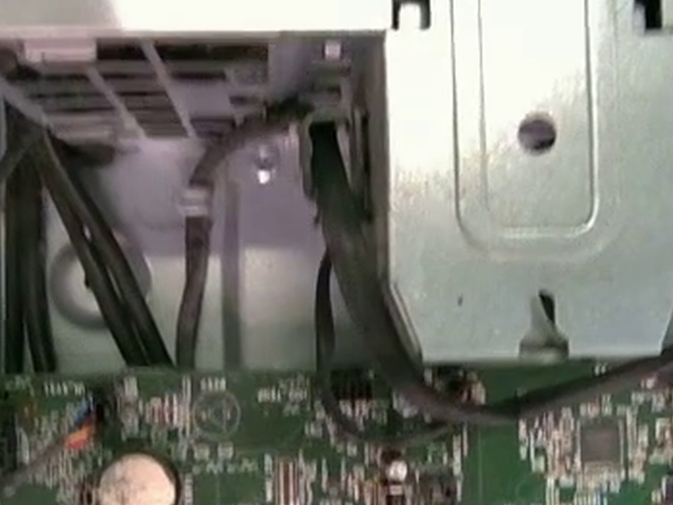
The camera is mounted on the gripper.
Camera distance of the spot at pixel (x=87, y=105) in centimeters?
16.9 cm
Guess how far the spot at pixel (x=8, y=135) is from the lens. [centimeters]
19.4 cm
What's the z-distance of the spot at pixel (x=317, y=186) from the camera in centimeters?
13.9 cm
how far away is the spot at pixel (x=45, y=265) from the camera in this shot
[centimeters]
21.2 cm
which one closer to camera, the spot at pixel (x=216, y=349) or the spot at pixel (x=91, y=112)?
the spot at pixel (x=91, y=112)
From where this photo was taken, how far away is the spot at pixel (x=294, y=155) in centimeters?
21.5 cm
